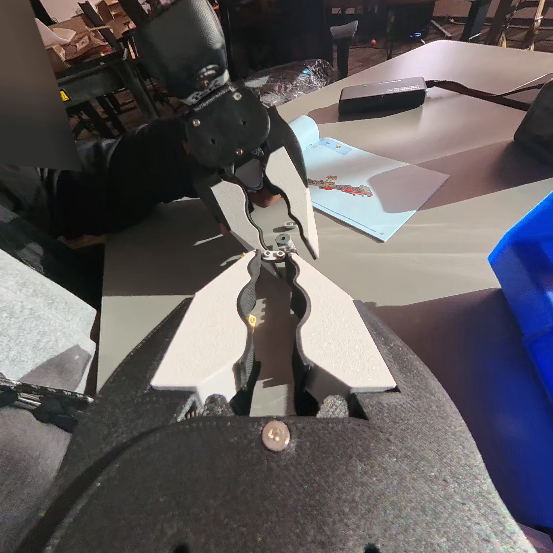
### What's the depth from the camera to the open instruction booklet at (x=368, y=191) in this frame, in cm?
About 27.6 cm from the camera.

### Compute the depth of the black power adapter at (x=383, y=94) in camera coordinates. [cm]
It's about 36.3 cm away.

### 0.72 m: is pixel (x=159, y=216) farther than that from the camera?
no

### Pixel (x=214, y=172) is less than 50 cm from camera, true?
yes

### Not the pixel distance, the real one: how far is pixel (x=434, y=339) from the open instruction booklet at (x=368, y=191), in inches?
Best guess: 7.1 in.

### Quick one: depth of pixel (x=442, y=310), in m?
It's roughly 0.183 m from the lens.

